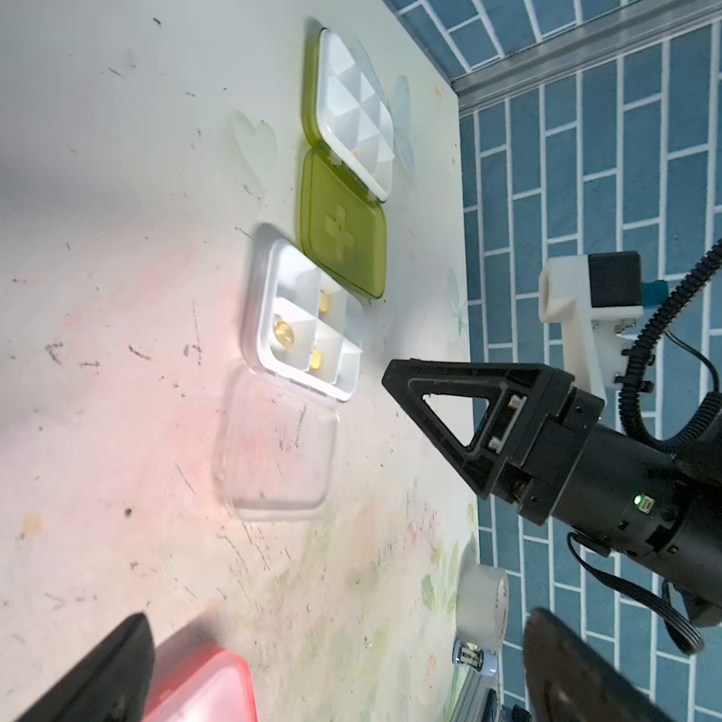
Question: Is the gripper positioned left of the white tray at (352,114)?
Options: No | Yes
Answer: Yes

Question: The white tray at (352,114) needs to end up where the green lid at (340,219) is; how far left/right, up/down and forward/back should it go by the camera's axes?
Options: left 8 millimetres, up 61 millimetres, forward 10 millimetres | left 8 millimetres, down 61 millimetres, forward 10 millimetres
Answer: left 8 millimetres, down 61 millimetres, forward 10 millimetres

